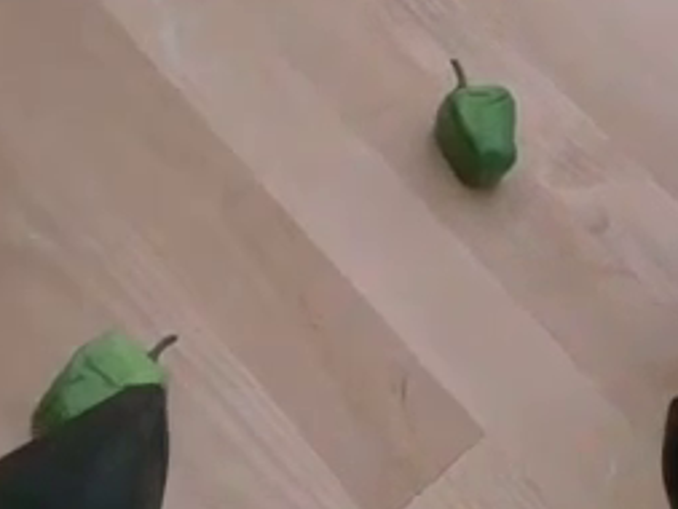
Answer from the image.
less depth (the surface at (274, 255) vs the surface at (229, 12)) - The surface at (274, 255)
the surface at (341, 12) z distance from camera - 14.5 in
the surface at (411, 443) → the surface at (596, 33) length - 8.9 in
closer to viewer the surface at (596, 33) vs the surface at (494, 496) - The surface at (494, 496)
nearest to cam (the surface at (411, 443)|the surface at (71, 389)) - The surface at (71, 389)
